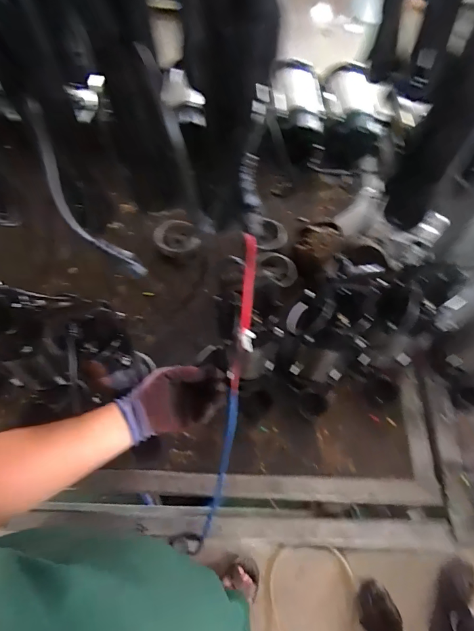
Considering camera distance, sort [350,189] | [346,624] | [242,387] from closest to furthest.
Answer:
[242,387], [350,189], [346,624]

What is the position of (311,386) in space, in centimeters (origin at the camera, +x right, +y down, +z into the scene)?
(13.4, 12.7, 72.1)

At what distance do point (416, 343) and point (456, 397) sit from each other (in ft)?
0.391

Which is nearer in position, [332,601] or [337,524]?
[337,524]

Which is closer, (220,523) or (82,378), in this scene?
(82,378)

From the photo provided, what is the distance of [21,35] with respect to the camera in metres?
0.292

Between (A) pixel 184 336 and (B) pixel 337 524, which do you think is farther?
(A) pixel 184 336

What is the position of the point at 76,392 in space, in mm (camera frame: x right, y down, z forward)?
(-280, 135, 699)

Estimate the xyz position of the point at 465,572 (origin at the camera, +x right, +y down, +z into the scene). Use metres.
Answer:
(0.698, 0.786, 1.224)

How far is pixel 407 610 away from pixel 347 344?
1137mm

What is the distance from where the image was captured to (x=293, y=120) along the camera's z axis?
96.6 cm

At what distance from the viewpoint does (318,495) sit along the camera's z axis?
2.253ft

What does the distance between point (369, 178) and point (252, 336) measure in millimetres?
552

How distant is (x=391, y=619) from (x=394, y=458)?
0.784 metres

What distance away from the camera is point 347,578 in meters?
1.216

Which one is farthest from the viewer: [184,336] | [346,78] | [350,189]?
[346,78]

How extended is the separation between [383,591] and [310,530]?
800mm

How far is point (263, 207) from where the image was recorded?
103.1 cm

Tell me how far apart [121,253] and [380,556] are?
4.601ft

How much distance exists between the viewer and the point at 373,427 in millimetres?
738

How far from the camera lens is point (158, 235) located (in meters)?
0.908

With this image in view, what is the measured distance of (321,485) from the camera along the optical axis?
0.693 metres

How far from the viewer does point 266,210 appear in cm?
104.0
